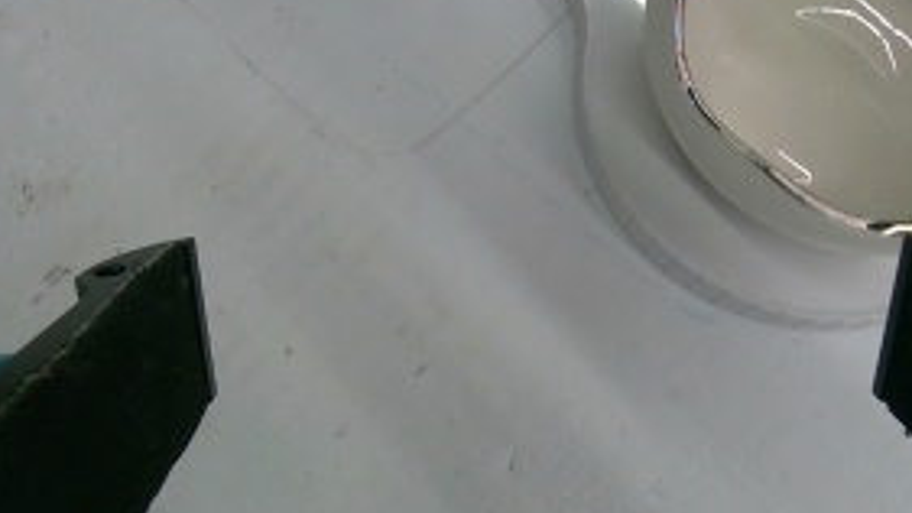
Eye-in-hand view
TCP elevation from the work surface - 12.9 centimetres
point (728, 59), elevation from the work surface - 1.9 centimetres
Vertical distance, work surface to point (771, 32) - 2.2 centimetres
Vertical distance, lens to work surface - 23.8 centimetres
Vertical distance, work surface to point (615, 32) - 1.6 centimetres
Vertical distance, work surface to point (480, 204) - 0.0 centimetres
